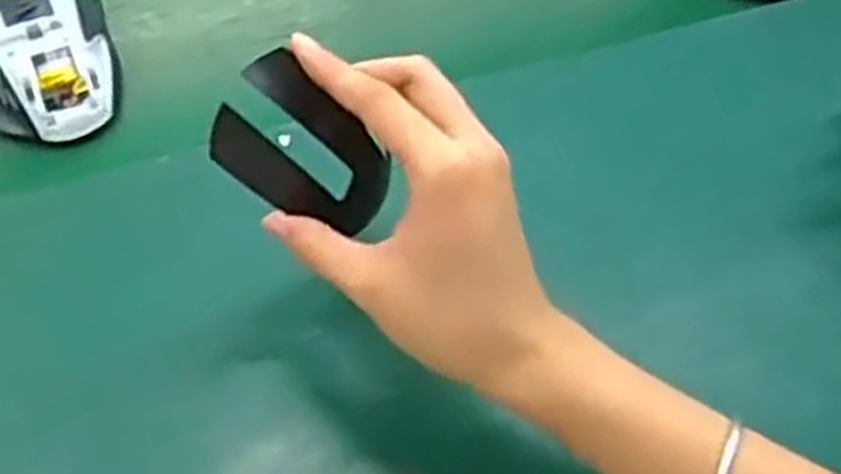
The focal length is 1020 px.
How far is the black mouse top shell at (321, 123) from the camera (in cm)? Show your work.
Edge pixels: (243, 72), (380, 210)
Actual size ≈ 7.6 cm
Size in pixels = √((380 − 243)² + (210 − 72)²) = 194 px
Distance = focal length × actual size ÷ size in pixels = 1020 × 7.6 ÷ 194 = 40.0 cm
